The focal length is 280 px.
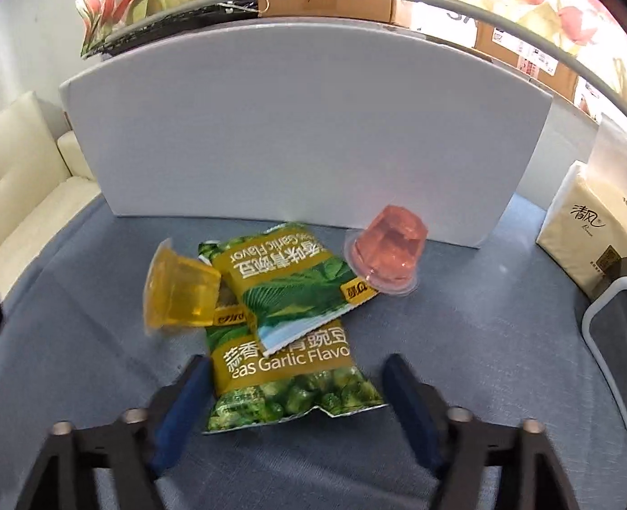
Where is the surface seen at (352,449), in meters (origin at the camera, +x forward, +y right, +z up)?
(0.095, 0.018, -0.081)

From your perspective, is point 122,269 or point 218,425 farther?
point 122,269

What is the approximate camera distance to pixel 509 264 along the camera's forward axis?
0.17 meters

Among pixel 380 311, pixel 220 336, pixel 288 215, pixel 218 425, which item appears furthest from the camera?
pixel 288 215

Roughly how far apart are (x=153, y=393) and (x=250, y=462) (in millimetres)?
57

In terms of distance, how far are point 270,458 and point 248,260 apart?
0.09 metres

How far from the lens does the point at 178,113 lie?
121mm

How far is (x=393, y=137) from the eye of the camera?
126mm

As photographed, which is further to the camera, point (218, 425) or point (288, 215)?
point (288, 215)

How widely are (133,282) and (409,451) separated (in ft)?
0.58

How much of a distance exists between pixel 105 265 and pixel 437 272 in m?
0.22

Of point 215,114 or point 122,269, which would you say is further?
point 122,269

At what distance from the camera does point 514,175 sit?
126 millimetres

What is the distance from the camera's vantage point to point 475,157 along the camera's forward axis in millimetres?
125

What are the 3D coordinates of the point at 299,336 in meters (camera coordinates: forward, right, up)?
(0.108, -0.006, -0.033)

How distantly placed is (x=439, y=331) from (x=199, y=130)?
0.17 m

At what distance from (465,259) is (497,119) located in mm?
96

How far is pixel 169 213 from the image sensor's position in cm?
18.0

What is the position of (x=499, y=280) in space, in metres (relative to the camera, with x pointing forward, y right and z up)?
(0.159, 0.127, -0.013)

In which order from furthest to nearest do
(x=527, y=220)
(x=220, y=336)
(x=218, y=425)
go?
(x=527, y=220), (x=220, y=336), (x=218, y=425)

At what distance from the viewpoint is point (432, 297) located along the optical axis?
0.15m

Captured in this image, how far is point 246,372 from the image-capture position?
0.10 m

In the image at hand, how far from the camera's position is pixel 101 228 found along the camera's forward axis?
6.99 inches
